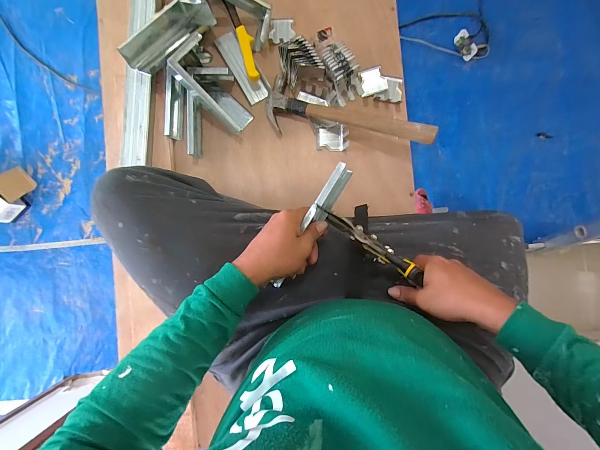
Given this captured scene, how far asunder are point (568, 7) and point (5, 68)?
241.5cm

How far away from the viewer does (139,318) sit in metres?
0.578

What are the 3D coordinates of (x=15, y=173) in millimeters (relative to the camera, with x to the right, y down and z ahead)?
(-1177, -214, 1244)

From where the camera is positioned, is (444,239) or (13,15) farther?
(13,15)

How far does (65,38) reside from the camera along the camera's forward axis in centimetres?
131.7

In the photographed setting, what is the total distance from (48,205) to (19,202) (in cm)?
10.1

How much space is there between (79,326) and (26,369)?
0.306m

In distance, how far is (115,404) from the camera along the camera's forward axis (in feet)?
0.939

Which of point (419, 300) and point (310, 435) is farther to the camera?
point (419, 300)

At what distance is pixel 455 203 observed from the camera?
50.57 inches

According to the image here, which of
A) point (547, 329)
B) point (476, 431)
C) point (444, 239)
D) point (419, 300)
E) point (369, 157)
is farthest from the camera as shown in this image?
point (369, 157)

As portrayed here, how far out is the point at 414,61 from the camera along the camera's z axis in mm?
1300

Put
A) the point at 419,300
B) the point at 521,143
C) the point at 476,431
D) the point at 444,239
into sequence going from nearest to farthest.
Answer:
the point at 476,431, the point at 419,300, the point at 444,239, the point at 521,143

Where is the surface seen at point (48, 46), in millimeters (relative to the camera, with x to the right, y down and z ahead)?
(-1104, -785, 1319)

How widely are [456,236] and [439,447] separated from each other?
395 mm

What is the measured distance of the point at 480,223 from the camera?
1.853ft

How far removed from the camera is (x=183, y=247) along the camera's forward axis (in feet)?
1.382

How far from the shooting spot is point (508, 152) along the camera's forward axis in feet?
4.166

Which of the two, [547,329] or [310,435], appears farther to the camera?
[547,329]

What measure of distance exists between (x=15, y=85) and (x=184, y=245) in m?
1.512

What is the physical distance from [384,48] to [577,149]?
3.927 ft

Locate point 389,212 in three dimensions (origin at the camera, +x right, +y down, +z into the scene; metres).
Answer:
(0.174, -0.024, 0.580)

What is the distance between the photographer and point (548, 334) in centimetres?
28.9
